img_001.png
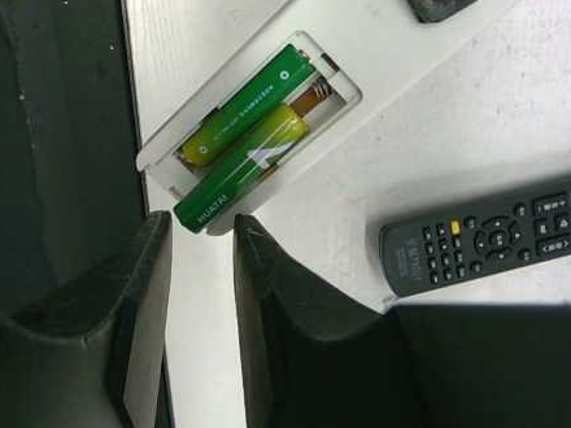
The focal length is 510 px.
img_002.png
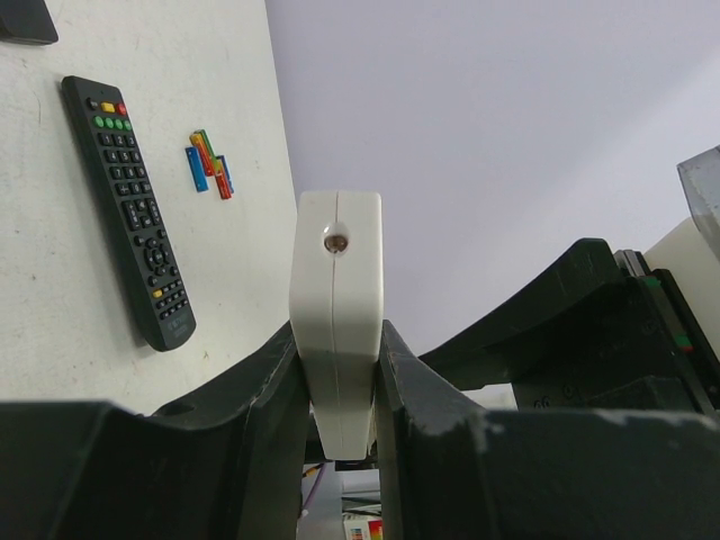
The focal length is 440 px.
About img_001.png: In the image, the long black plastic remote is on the right.
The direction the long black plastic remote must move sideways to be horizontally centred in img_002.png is right.
